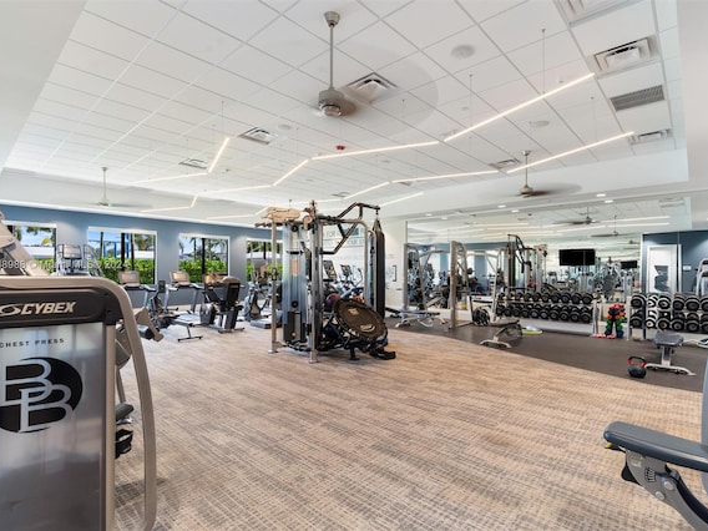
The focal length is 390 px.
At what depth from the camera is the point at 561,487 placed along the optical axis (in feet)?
7.28

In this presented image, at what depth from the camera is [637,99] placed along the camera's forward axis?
15.7ft

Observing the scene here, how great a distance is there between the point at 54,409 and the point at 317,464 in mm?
1514

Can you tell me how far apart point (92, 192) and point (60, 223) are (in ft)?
5.49

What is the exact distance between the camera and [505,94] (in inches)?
189

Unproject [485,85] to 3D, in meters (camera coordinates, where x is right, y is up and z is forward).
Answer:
(1.59, 2.17, 4.60)

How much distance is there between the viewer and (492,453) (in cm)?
264

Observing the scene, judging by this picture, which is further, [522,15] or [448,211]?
[448,211]

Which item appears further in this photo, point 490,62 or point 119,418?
point 490,62

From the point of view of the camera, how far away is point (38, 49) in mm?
3304

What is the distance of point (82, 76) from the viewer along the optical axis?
4572 millimetres

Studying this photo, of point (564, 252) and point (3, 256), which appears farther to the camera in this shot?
point (564, 252)

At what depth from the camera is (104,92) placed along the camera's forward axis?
497 centimetres

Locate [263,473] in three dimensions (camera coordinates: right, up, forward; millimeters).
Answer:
(-563, -1303, 2446)

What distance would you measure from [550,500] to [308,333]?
410 cm

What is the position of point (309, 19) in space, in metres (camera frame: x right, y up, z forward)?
(-0.39, 2.21, 3.48)

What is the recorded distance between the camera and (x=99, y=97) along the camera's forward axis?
5114 mm

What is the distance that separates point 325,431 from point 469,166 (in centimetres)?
658

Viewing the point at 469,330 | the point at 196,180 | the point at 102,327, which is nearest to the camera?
the point at 102,327

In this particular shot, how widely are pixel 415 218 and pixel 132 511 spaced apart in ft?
34.3

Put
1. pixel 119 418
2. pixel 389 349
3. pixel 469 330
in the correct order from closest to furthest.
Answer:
pixel 119 418
pixel 389 349
pixel 469 330

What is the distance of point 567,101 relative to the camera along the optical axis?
493 cm

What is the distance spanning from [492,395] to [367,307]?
8.24ft
